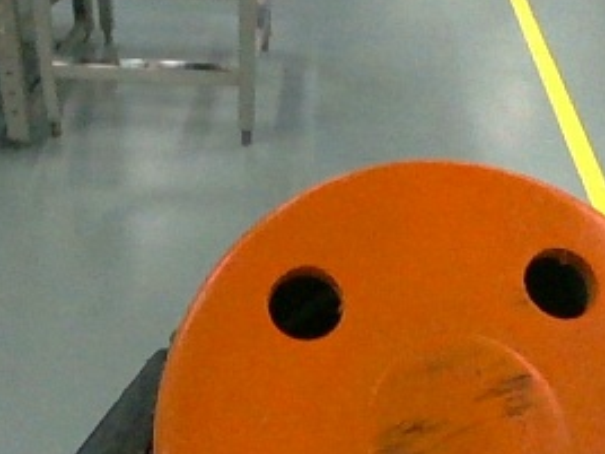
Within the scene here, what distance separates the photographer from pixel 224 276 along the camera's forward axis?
0.070 meters

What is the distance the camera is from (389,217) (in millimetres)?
71

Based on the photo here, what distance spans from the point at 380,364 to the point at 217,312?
0.013 metres

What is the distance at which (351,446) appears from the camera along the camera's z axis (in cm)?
6.8

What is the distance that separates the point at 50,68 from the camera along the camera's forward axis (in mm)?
2102

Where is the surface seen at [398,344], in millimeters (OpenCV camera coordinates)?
(7, 9, 69)

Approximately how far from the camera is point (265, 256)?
70mm

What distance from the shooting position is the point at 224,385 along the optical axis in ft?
0.227

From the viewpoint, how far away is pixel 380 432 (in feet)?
0.222

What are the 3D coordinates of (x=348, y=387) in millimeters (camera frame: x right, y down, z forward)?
(3, 12, 68)

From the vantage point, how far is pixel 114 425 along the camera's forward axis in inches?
2.79

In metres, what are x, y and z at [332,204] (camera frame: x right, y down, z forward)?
(0.002, -0.002, 0.072)

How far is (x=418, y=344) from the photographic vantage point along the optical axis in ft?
0.225
